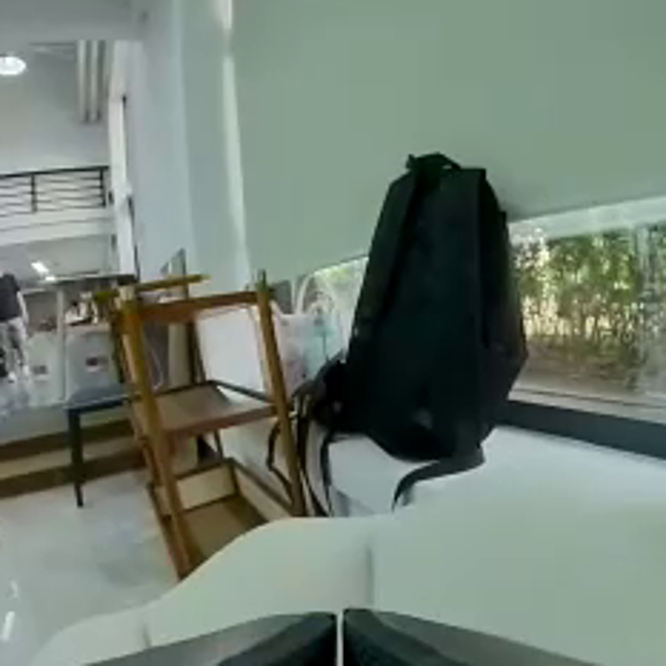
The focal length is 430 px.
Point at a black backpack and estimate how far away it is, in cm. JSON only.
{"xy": [435, 347], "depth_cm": 61.1}
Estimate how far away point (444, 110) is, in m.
0.660
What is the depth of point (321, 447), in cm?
80.7
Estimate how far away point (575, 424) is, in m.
0.647
